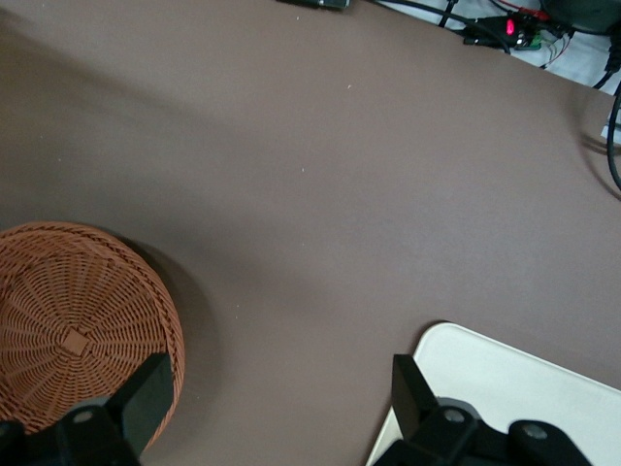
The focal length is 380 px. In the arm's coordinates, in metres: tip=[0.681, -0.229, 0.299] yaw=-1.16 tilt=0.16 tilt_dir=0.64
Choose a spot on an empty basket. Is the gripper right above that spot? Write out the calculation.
Empty basket: at (68, 330)
Going straight down, the gripper lands at: (310, 278)
Offset right in the picture ≈ -0.293 m
Offset up in the picture ≈ -0.060 m
Picture right, in the arm's axes = (cos(yaw), sin(yaw)) = (cos(-1.16), sin(-1.16)) = (0.399, -0.917)
Picture up, in the arm's axes = (-sin(yaw), cos(yaw)) = (0.917, 0.399)
Move = offset right × picture right + offset up × picture up = -0.293 × (0.399, -0.917) + (-0.060) × (0.917, 0.399) = (-0.172, 0.245) m
New position = tip + move = (0.681, -0.229) + (-0.172, 0.245) = (0.509, 0.016) m
Length of the move = √((-0.172)² + 0.245²) = 0.299 m
Lined up (within 0.02 m)? 0.299 ≥ 0.02, so no
